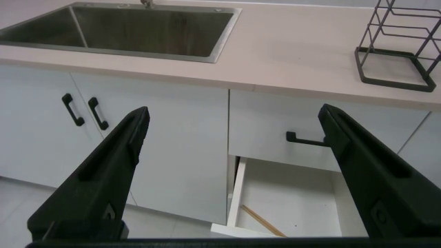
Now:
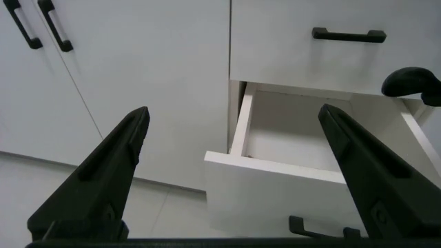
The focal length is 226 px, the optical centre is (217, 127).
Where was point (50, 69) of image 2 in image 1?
[88, 137]
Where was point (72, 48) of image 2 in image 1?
[108, 126]
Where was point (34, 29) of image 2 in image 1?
[80, 113]
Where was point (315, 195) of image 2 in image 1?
out of view
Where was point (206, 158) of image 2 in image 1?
[212, 230]
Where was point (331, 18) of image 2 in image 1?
[299, 128]
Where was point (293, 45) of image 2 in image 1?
[274, 139]
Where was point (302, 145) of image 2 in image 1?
[285, 193]
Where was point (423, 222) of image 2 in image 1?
on the gripper
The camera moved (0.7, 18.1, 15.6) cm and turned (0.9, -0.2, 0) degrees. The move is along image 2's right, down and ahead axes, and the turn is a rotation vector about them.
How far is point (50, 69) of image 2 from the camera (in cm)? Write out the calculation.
In image 1: (88, 137)
Lens distortion: small
Without the rotation = (88, 137) rotated by (-0.9, 0.2, 0) degrees = (89, 141)
Shift in y = 141 - 69 = 72 px
Pixels from centre = 141 - 127 = 14 px
Depth = (focal length · move down - pixels from centre · move ahead) / shift = (226 · 18.1 - 14 · 15.6) / 72 = (4090.6 - 218.4) / 72 = 3872.2 / 72 = 53.8 cm
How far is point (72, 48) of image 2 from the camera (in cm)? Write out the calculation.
In image 1: (108, 126)
Lens distortion: small
Without the rotation = (108, 126) rotated by (-0.9, 0.2, 0) degrees = (109, 130)
Shift in y = 130 - 48 = 82 px
Pixels from centre = 130 - 127 = 3 px
Depth = (focal length · move down - pixels from centre · move ahead) / shift = (226 · 18.1 - 3 · 15.6) / 82 = (4090.6 - 46.8) / 82 = 4043.8 / 82 = 49.3 cm
